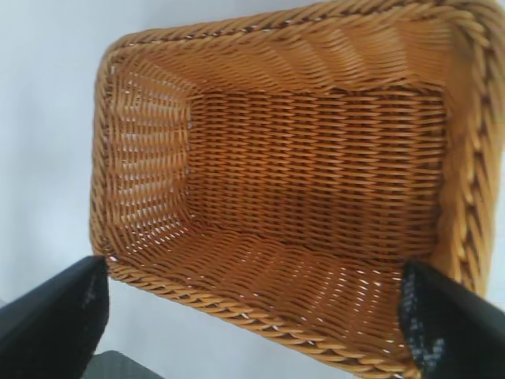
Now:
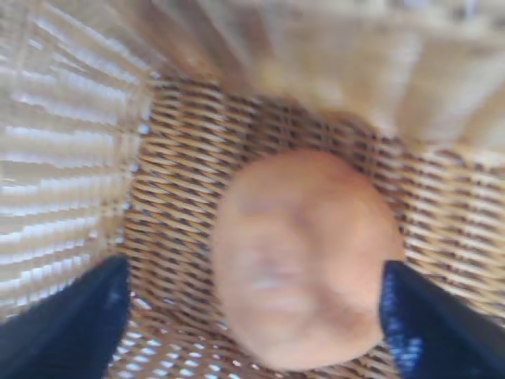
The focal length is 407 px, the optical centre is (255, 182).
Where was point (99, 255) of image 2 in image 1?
[176, 202]
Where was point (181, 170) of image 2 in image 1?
[210, 142]
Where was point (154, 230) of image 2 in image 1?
[202, 181]
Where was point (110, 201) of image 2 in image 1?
[177, 170]
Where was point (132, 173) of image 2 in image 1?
[187, 151]
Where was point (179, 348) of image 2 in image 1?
[222, 242]
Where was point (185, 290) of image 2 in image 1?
[223, 212]
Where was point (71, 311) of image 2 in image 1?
on the gripper
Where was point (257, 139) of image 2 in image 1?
[243, 116]
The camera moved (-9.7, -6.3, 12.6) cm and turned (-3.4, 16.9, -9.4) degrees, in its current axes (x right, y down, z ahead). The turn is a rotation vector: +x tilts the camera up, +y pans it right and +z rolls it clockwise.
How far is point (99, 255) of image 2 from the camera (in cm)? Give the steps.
In image 1: (176, 202)
Lens distortion: small
Without the rotation = (176, 202) rotated by (3.4, -16.9, 9.4) degrees = (40, 153)
Disparity in y = 153 - 255 = -102 px
Pixels from centre = 153 - 182 = -29 px
Depth = (focal length * move down - pixels from centre * move ahead) / disparity = (407 * (-6.3) - (-29) * 12.6) / (-102) = (-2564.1 - (-365.4)) / (-102) = -2198.7 / (-102) = 21.6 cm
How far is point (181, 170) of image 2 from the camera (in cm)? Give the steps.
In image 1: (210, 142)
Lens distortion: small
Without the rotation = (210, 142) rotated by (3.4, -16.9, 9.4) degrees = (90, 95)
Disparity in x = 90 - 181 = -91 px
Pixels from centre = 90 - 255 = -165 px
Depth = (focal length * move right - pixels from centre * move ahead) / disparity = (407 * (-9.7) - (-165) * 12.6) / (-91) = (-3947.9 - (-2079)) / (-91) = -1868.9 / (-91) = 20.5 cm
